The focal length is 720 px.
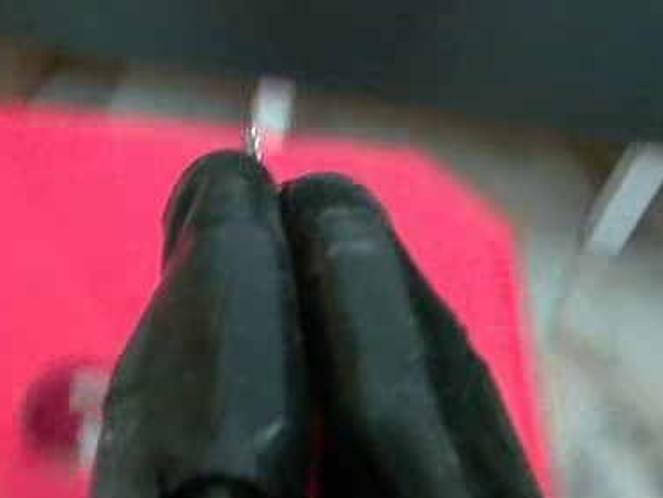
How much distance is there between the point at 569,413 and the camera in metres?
0.73

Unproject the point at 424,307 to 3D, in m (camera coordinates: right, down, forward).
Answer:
(0.008, 0.005, 0.065)

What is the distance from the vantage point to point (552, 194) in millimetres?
916

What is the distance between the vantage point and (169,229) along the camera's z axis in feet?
0.24

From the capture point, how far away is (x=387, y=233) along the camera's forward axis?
0.07m

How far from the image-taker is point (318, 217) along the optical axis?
2.96 inches

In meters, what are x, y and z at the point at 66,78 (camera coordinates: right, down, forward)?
(-0.371, -0.238, 0.946)

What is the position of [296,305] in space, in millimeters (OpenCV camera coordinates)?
(-3, 5, 65)

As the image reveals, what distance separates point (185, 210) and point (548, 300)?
795 mm

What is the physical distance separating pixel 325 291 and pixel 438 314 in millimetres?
10

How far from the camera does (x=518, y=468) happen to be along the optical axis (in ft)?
0.21

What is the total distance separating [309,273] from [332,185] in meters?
0.02

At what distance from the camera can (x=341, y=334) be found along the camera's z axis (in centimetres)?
6.2

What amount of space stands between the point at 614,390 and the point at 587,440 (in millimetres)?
75

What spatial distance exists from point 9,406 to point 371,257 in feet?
0.44

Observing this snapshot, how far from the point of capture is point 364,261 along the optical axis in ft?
0.22

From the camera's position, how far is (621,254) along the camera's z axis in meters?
0.88
